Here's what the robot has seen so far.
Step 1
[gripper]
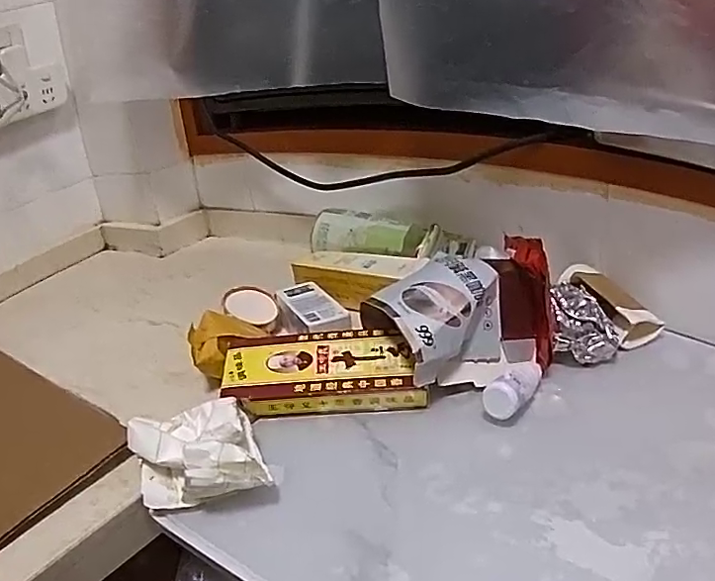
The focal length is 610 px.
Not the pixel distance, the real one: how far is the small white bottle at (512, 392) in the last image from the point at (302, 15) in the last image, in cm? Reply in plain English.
40.7 cm or so.
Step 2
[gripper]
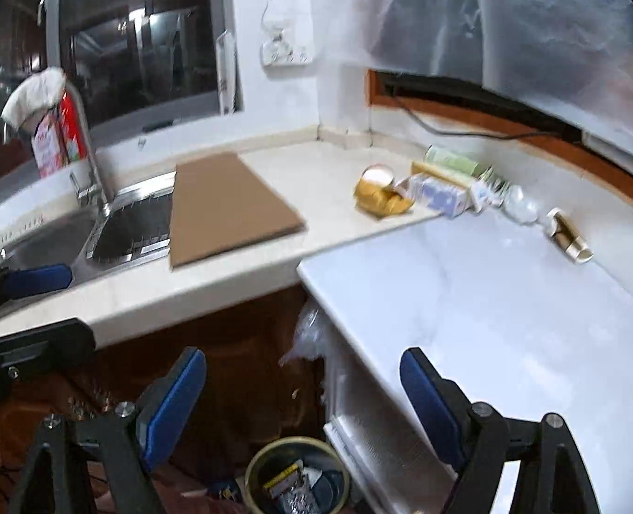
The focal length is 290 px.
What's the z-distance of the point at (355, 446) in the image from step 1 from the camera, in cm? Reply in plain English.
37.3 cm from the camera.
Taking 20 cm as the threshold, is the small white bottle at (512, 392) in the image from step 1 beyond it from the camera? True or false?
True
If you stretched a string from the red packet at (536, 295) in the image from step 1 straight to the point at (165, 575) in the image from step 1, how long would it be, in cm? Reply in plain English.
That's roughly 33.3 cm.
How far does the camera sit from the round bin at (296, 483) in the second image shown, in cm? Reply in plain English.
Looks like 61.1 cm.
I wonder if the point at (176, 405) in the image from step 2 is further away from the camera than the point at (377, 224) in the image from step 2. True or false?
False
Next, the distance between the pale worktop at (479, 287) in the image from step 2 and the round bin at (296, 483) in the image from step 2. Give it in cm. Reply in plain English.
73.1 cm or so.
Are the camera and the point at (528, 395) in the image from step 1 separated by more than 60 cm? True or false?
False
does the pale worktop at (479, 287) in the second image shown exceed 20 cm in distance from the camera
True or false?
True
